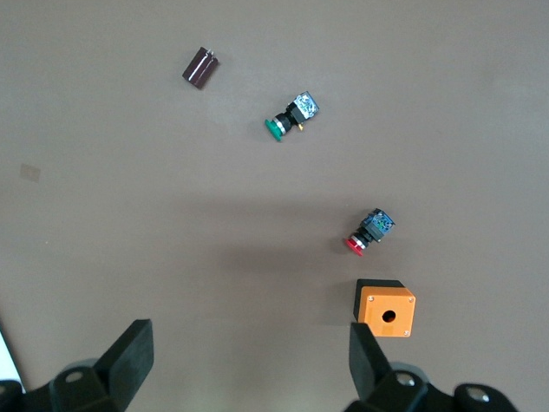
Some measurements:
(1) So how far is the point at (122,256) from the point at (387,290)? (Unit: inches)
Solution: 17.3 in
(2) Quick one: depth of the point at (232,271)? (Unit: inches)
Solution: 22.4 in
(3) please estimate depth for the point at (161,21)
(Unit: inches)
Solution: 19.3 in
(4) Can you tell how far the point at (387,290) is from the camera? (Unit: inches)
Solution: 21.3 in
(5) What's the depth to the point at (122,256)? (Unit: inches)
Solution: 22.1 in
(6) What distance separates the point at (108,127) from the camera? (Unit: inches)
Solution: 20.4 in
